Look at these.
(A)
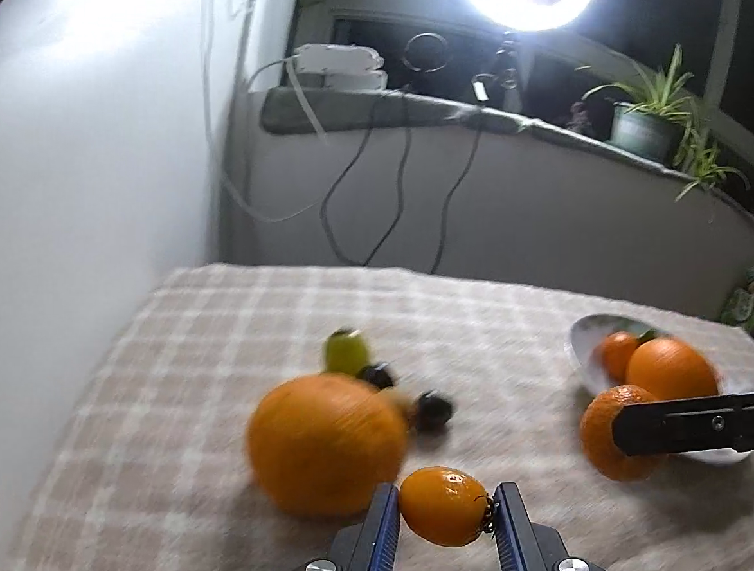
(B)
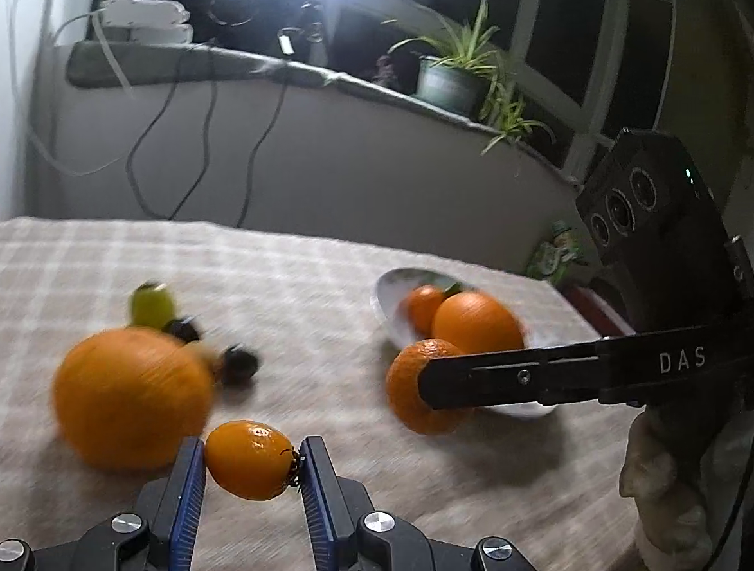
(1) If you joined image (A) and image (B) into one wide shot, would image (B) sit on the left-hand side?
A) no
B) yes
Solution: A
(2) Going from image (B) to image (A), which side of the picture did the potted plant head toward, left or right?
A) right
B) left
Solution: A
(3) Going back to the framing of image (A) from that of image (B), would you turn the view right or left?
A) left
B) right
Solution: A
